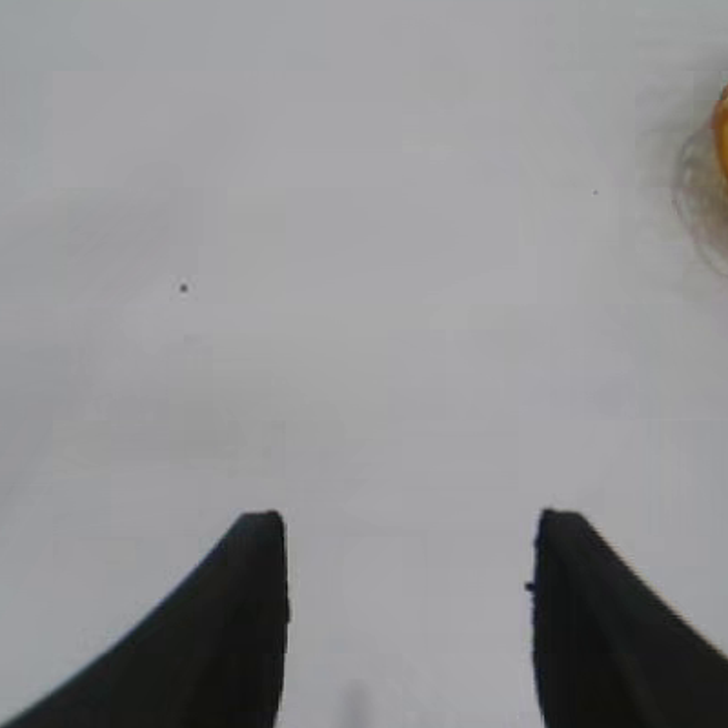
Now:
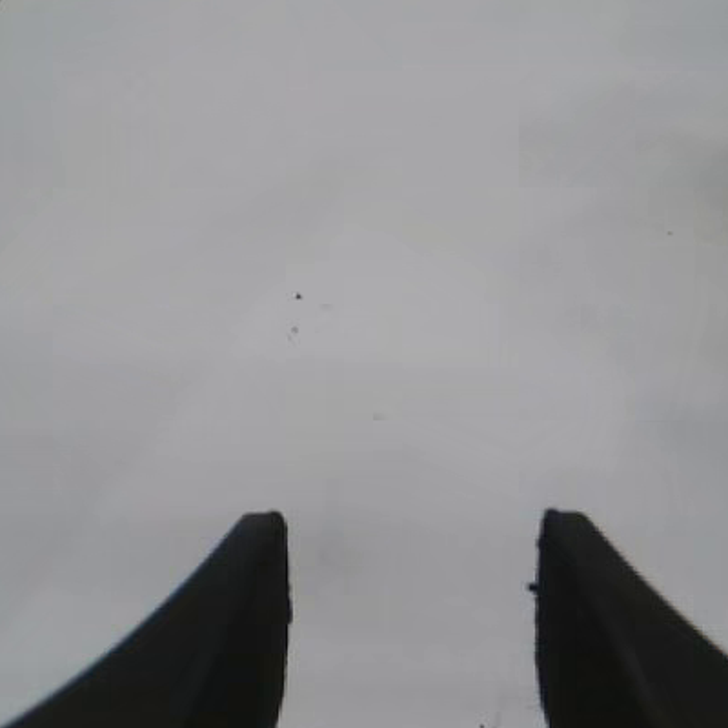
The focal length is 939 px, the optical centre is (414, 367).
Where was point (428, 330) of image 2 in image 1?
[328, 320]
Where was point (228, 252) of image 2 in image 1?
[98, 234]
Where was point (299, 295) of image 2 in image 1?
[183, 287]
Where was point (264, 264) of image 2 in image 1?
[141, 249]
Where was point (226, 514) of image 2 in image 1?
[113, 552]
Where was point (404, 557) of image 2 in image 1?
[310, 590]
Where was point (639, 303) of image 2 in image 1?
[557, 276]
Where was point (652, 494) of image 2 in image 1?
[572, 500]
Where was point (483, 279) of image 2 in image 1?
[387, 256]
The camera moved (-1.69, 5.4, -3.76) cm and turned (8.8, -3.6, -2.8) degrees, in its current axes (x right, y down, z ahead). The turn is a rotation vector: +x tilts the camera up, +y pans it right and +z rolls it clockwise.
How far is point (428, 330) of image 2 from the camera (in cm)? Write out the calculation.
Match in image 1: (328, 320)
Lens distortion: small
Without the rotation = (328, 320) rotated by (-8.8, 3.6, 2.8) degrees = (386, 462)
Shift in y = 462 − 330 = 132 px
Pixels from centre = 462 − 367 = 95 px
Depth = (focal length × move down − pixels from centre × move ahead) ÷ shift = (939 × 5.4 − 95 × (-3.76)) ÷ 132 = (5070.6 − (-357.2)) ÷ 132 = 5427.8 ÷ 132 = 41.1 cm
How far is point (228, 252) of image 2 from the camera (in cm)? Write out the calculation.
Match in image 1: (98, 234)
Lens distortion: small
Without the rotation = (98, 234) rotated by (-8.8, 3.6, 2.8) degrees = (169, 367)
Shift in y = 367 − 252 = 115 px
Pixels from centre = 367 − 367 = 0 px
Depth = (focal length × move down − pixels from centre × move ahead) ÷ shift = (939 × 5.4 − 0 × (-3.76)) ÷ 115 = (5070.6 − 0) ÷ 115 = 5070.6 ÷ 115 = 44.1 cm
